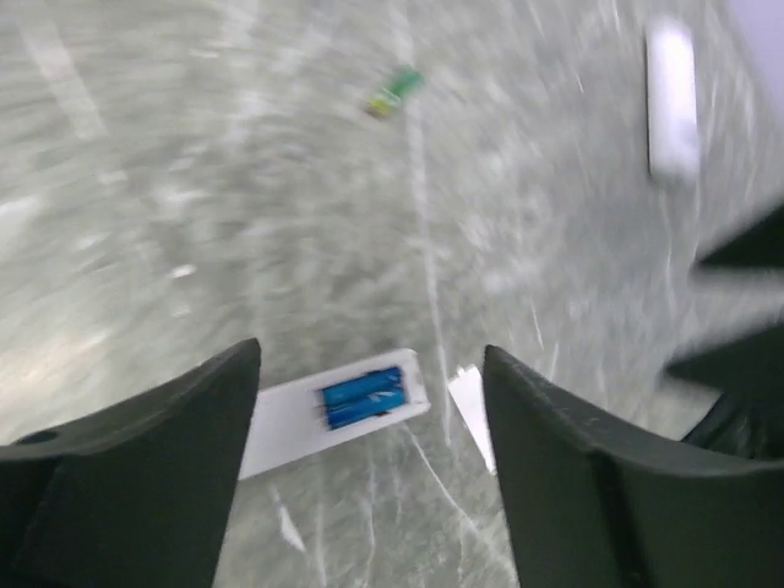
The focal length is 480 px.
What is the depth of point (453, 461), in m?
0.280
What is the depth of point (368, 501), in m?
0.256
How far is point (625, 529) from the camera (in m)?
0.067
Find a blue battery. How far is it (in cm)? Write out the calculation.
Position in the image: (376, 403)
Endpoints: (327, 419), (403, 395)
Span in pixels = sqrt((403 - 327)^2 + (419 - 395)^2) = 80 px
Real span ≈ 4.2 cm
Distance from the camera = focal length * real span / span in pixels = 480 * 4.2 / 80 = 25.2 cm
